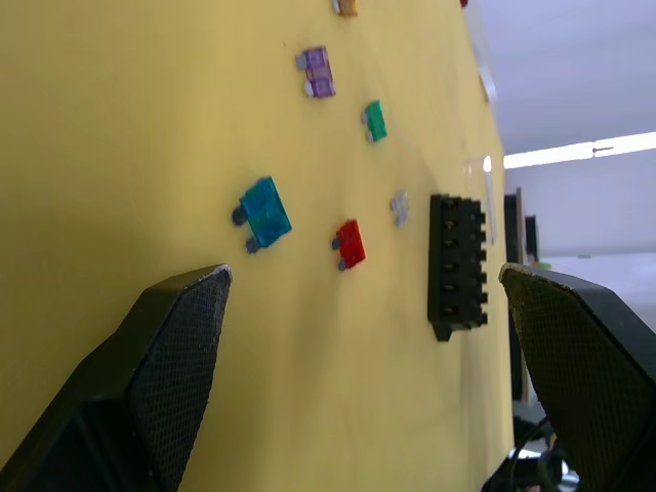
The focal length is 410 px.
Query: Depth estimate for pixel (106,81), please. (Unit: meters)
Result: 0.078 m
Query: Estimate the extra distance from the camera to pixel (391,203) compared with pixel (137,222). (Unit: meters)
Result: 0.131 m
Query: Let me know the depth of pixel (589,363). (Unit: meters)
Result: 0.066 m
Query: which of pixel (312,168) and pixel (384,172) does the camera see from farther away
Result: pixel (384,172)
